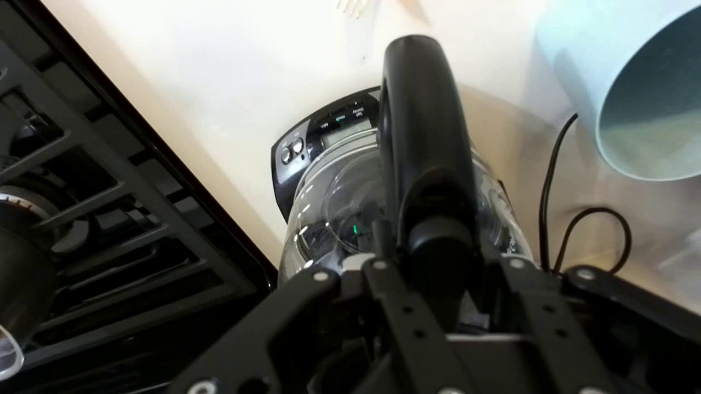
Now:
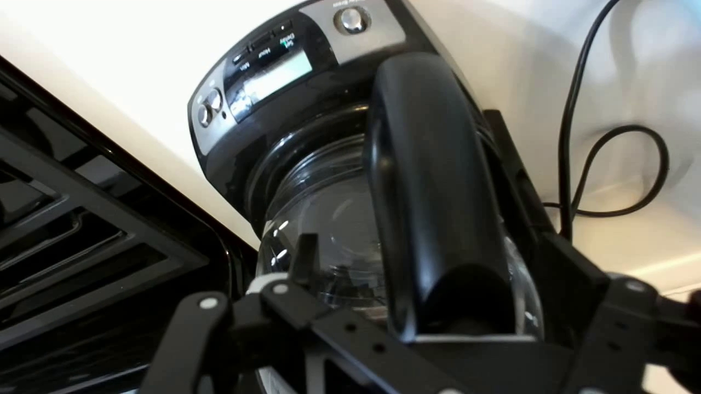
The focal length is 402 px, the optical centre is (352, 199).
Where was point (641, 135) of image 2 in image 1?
[610, 217]
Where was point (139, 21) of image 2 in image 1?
[248, 107]
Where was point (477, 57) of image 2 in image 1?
[480, 147]
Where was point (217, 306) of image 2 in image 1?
on the gripper
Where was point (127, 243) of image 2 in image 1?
[196, 268]
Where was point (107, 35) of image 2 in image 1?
[224, 114]
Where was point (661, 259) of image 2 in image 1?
hidden
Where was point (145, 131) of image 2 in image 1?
[230, 181]
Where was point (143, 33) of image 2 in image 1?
[249, 114]
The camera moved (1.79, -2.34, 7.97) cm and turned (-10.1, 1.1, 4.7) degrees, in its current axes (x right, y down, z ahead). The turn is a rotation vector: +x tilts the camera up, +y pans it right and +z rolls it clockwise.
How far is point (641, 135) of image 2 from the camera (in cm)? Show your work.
In image 1: (610, 217)
Lens distortion: small
Without the rotation = (610, 217) rotated by (10.1, -1.1, -4.7) degrees = (600, 125)
Parallax in x = 600 - 641 = -41 px
Pixels from centre = 600 - 352 = 248 px
Depth = (focal length * move right - pixels from centre * move ahead) / parallax = (402 * 1.79 - 248 * 7.97) / (-41) = (719.58 - 1976.56) / (-41) = -1256.98 / (-41) = 30.7 cm
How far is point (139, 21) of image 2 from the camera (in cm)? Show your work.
In image 1: (248, 107)
Lens distortion: small
Without the rotation = (248, 107) rotated by (10.1, -1.1, -4.7) degrees = (223, 38)
Parallax in x = 223 - 139 = 84 px
Pixels from centre = 223 - 352 = -129 px
Depth = (focal length * move right - pixels from centre * move ahead) / parallax = (402 * 1.79 - (-129) * 7.97) / 84 = (719.58 - (-1028.13)) / 84 = 1747.71 / 84 = 20.8 cm
